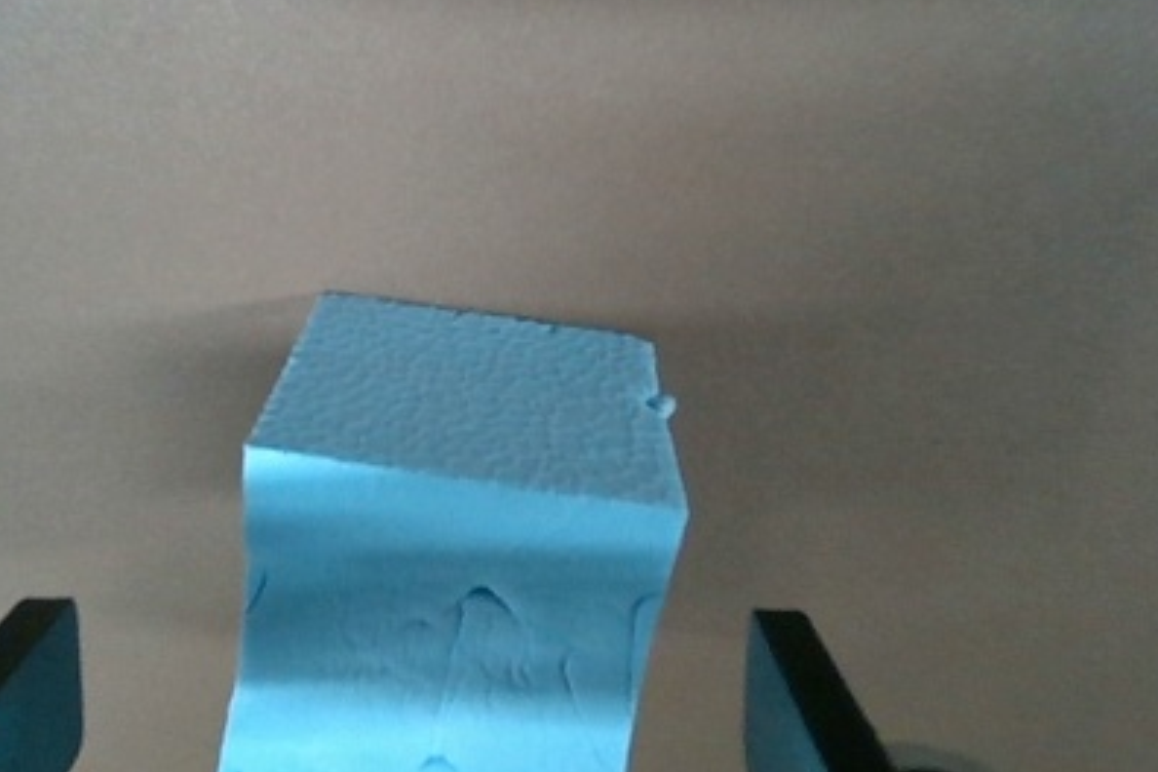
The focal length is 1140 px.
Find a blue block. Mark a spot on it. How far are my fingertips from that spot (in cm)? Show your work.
Where the fingertips would meet: at (414, 674), depth ≈ 16.4 cm
Blue block: at (460, 475), depth ≈ 13.9 cm
Forward = object depth - fingertip depth = 13.9 - 16.4 = -2.5 cm
Right of the fingertips ≈ 0.7 cm
Down from the fingertips ≈ -3.4 cm
Total distance = √(forward² + right² + down²) = √((-2.5)² + 0.7² + (-3.4)²) = 4.3 cm
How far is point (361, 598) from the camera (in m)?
0.144
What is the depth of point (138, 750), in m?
0.224
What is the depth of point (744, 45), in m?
0.178
